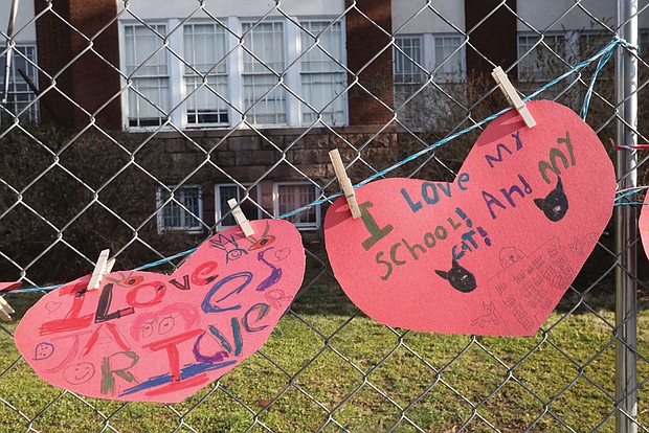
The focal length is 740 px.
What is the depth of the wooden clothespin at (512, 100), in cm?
137.6
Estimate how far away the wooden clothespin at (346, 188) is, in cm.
129.5
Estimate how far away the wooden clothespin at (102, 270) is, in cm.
129.9
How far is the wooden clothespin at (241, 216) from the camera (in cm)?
132.6
